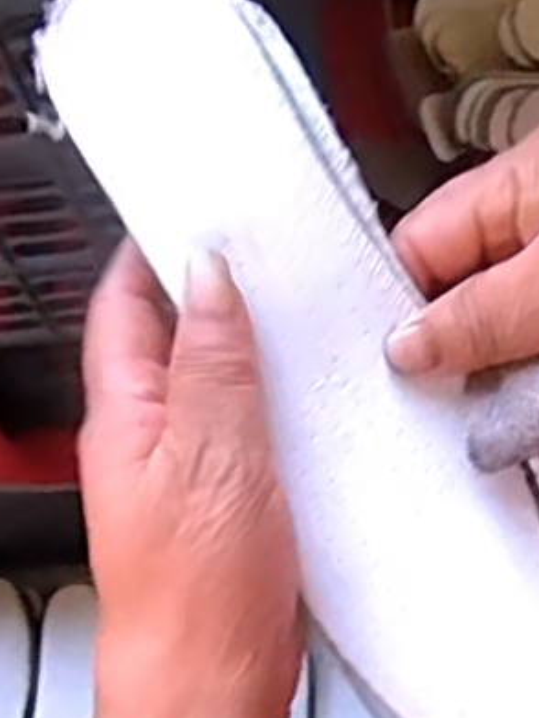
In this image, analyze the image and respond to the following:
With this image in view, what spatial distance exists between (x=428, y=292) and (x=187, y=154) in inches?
2.90

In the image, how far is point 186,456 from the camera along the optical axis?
266mm

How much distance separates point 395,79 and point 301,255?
2.305ft

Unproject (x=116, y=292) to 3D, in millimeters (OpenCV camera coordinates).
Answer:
(-41, -17, 303)

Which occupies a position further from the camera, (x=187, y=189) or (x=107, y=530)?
(x=187, y=189)

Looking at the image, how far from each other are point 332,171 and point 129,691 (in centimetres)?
14.5

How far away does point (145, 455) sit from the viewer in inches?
10.60

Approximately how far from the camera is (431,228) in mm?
295

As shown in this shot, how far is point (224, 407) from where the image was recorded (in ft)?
0.893

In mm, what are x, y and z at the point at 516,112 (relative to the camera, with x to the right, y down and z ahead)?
(196, -194, 867)

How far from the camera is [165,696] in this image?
252 millimetres

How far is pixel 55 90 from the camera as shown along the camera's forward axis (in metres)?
0.300

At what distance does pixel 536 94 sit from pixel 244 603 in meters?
0.696

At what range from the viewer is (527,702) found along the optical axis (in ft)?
0.919

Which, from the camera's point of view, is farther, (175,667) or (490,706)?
(490,706)

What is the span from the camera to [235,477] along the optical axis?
262 mm

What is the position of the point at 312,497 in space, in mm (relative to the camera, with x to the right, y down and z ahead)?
(12, 38, 293)

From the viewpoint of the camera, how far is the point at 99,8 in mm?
302

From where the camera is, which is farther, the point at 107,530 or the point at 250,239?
the point at 250,239

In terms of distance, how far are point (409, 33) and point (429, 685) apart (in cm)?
77.7

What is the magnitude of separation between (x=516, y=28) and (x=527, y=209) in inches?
26.85
